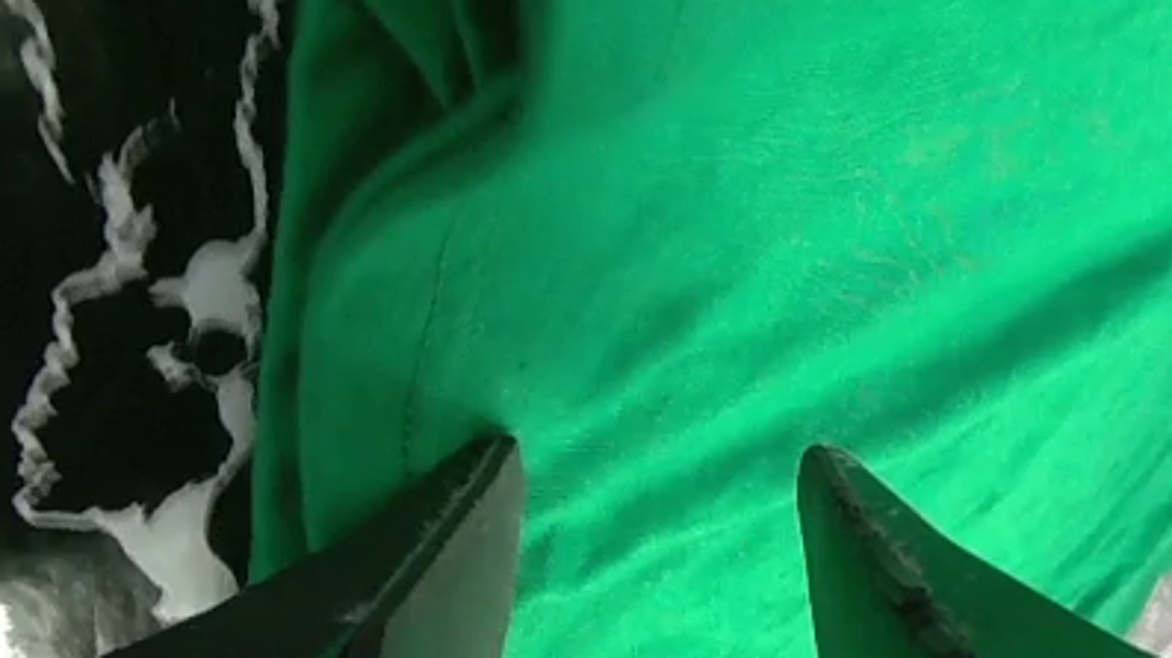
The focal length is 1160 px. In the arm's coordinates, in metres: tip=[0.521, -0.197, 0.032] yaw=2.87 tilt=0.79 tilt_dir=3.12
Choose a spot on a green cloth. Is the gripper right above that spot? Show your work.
Green cloth: pixel (978, 134)
Where the gripper would land: (589, 409)
Offset right in the image ≈ 0.086 m
Offset up in the image ≈ 0.009 m
Image right, in the arm's axes = (cos(yaw), sin(yaw)) = (cos(2.87), sin(2.87)) = (-0.963, 0.268)
Image up, in the arm's axes = (-sin(yaw), cos(yaw)) = (-0.268, -0.963)
Move = offset right * image right + offset up * image up = 0.086 * (-0.963, 0.268) + 0.009 * (-0.268, -0.963) = (-0.085, 0.014) m
Goal = tip + move = (0.521, -0.197) + (-0.085, 0.014) = (0.436, -0.183) m
Distance to move = sqrt((-0.085)^2 + 0.014^2) = 0.086 m
Lined up (within 0.02 m)? 0.086 >= 0.02, so no
